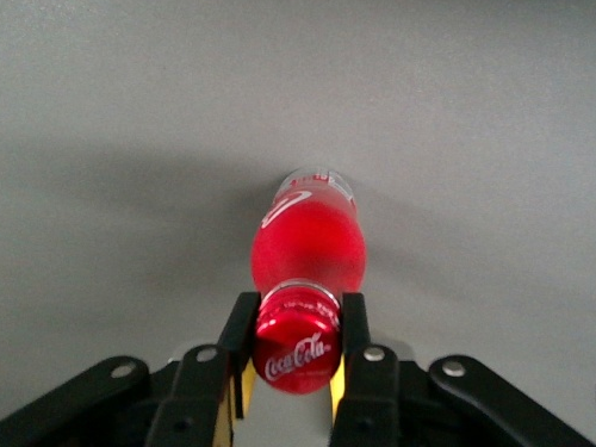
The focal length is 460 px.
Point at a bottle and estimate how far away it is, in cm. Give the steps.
Location: (309, 247)
Edge pixels: (254, 280), (361, 280)
Apparent span = 361 - 254 = 107 px
Real span ≈ 4.1 cm
Depth = focal length × real span / apparent span = 460 × 4.1 / 107 = 17.6 cm
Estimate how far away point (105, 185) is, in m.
0.294
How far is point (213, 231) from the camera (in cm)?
29.8
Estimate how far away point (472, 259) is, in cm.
30.3
